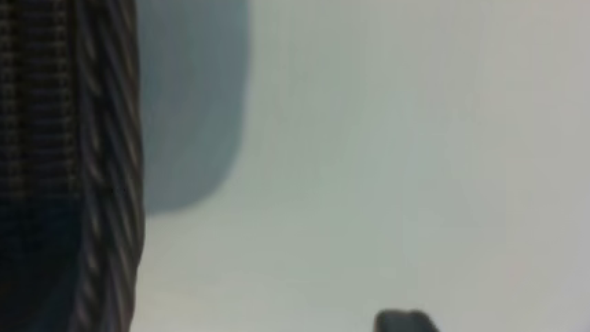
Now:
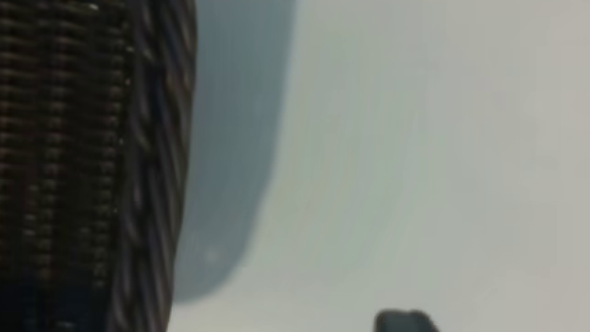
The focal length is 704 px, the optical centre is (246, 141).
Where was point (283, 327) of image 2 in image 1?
[262, 324]
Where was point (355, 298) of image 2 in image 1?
[333, 294]
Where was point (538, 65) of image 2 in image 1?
[511, 59]
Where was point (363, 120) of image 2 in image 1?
[339, 116]
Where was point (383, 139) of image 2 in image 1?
[359, 135]
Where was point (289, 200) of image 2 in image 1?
[266, 197]
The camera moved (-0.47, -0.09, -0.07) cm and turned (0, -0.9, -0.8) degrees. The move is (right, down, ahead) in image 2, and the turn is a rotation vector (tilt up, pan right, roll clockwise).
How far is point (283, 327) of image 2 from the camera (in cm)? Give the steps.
Match in image 1: (262, 324)
Lens distortion: small
With the camera's turn undone = (262, 324) rotated by (0, 0.9, 0.8) degrees = (271, 324)
Disparity in x = 271 - 283 = -12 px
Pixels from centre = 271 - 246 = 25 px
Depth = (focal length * move right - pixels from centre * move ahead) / disparity = (704 * (-0.47) - 25 * (-0.07)) / (-12) = (-330.88 - (-1.75)) / (-12) = -329.13 / (-12) = 27.4 cm
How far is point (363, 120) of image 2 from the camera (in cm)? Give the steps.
Match in image 1: (339, 116)
Lens distortion: small
With the camera's turn undone = (339, 116) rotated by (0, 0.9, 0.8) degrees = (351, 117)
Disparity in x = 351 - 363 = -12 px
Pixels from centre = 351 - 246 = 105 px
Depth = (focal length * move right - pixels from centre * move ahead) / disparity = (704 * (-0.47) - 105 * (-0.07)) / (-12) = (-330.88 - (-7.35)) / (-12) = -323.53 / (-12) = 27.0 cm
